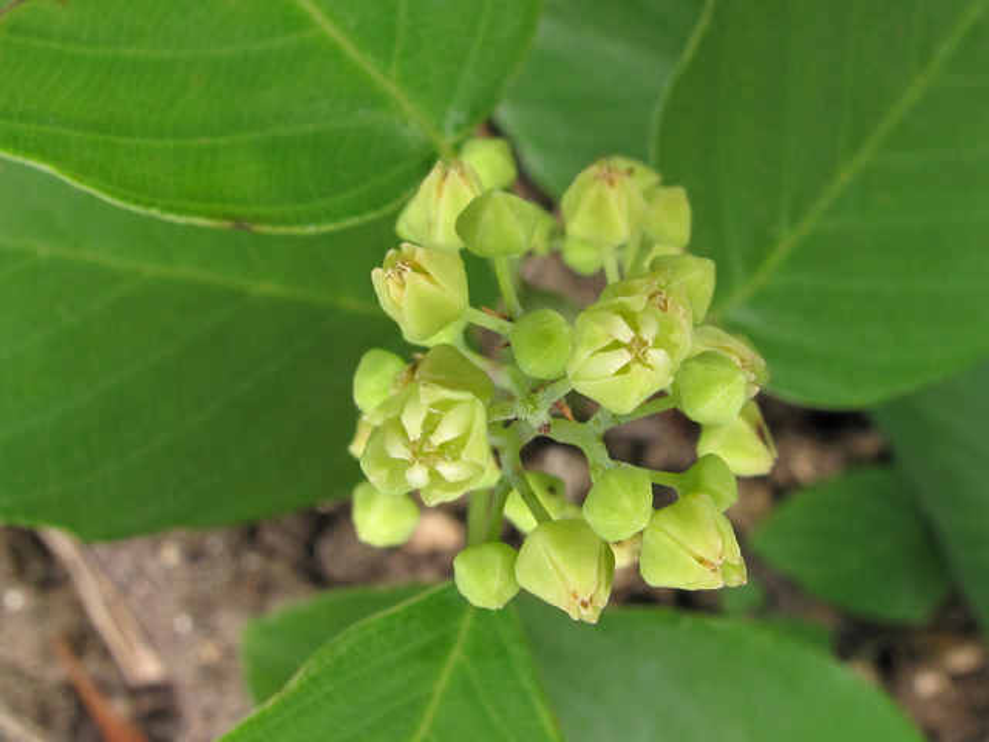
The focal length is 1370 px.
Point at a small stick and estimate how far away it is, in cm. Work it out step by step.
Location: (107, 611)
Opposite edges: (53, 529), (153, 684)
Apparent span = √((153 - 53)² + (684 - 529)²) = 184 px
Actual span ≈ 2.9 cm
Depth = focal length · actual span / apparent span = 1370 · 2.9 / 184 = 21.6 cm
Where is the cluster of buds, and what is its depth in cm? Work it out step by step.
Location: (535, 381)
Opposite edges: (475, 139), (600, 612)
Apparent span = √((600 - 475)² + (612 - 139)²) = 489 px
Actual span ≈ 3.8 cm
Depth = focal length · actual span / apparent span = 1370 · 3.8 / 489 = 10.6 cm
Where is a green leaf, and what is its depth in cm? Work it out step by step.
Location: (858, 546)
Opposite edges: (776, 510), (948, 586)
Apparent span = √((948 - 776)² + (586 - 510)²) = 188 px
Actual span ≈ 2.8 cm
Depth = focal length · actual span / apparent span = 1370 · 2.8 / 188 = 20.4 cm
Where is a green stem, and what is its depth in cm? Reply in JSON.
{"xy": [507, 286], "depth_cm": 11.4}
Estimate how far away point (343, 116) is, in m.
0.123
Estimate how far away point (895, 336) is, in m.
0.148
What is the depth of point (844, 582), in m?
0.206
